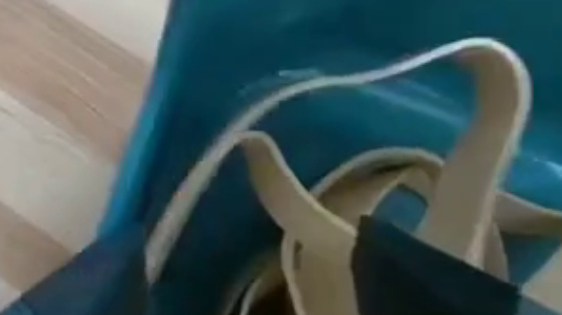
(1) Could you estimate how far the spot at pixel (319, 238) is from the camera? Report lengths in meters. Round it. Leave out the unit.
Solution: 0.13
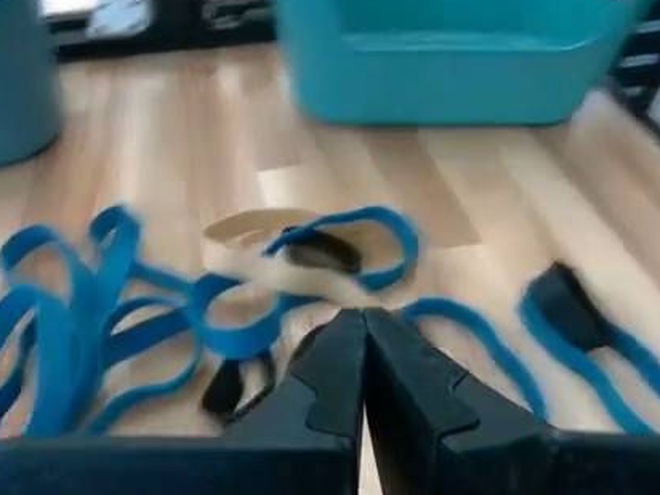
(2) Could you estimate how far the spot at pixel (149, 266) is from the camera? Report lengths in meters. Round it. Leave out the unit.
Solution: 0.30
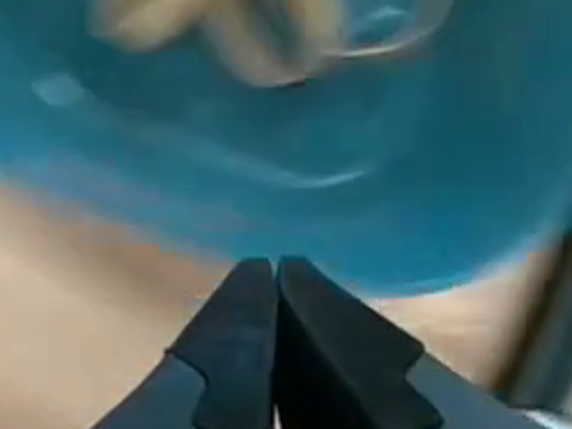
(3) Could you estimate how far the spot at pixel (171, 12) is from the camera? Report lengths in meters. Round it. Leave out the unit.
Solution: 0.25
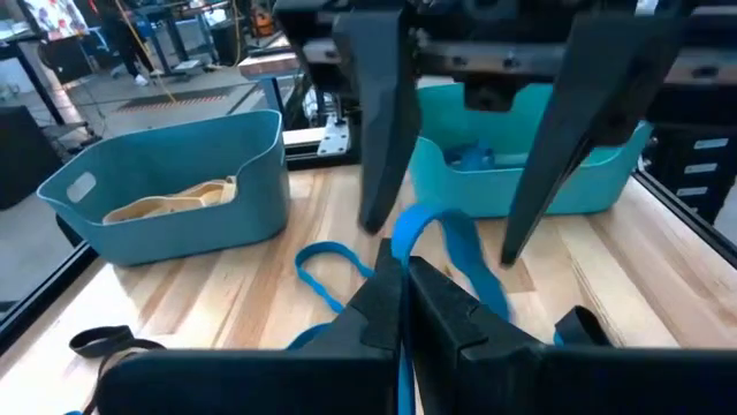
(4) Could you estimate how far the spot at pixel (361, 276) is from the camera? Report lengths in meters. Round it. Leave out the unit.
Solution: 0.41
